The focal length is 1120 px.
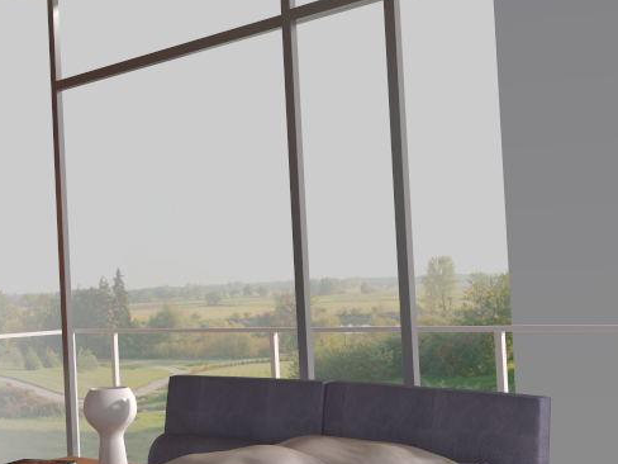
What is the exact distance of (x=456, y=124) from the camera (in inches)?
958

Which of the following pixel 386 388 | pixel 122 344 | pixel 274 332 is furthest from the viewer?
pixel 122 344

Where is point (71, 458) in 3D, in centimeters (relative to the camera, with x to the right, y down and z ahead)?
(-107, 102, 498)

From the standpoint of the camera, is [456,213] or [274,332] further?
[456,213]

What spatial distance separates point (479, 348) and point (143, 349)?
23.2 feet

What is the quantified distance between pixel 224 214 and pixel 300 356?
19.0 metres

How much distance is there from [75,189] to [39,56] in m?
2.89

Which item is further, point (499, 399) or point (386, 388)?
point (386, 388)

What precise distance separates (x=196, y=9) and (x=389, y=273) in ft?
22.6

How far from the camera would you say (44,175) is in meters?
23.0

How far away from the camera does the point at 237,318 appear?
23.5 meters

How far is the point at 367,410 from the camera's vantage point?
3789mm

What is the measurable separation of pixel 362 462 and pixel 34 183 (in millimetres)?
20504

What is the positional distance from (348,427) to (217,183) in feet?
65.3

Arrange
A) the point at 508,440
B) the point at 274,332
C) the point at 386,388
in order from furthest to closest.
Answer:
the point at 274,332 > the point at 386,388 > the point at 508,440

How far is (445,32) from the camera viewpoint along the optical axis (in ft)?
80.0

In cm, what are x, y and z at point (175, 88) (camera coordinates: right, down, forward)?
(-281, -302, 2352)

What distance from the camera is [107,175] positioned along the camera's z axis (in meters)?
23.2

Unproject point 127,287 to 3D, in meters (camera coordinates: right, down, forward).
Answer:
(-3.78, 1.15, 23.17)

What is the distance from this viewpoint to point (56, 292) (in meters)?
22.9

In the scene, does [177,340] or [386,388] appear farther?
[177,340]

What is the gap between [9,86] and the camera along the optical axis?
2302cm

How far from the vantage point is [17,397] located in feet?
74.5
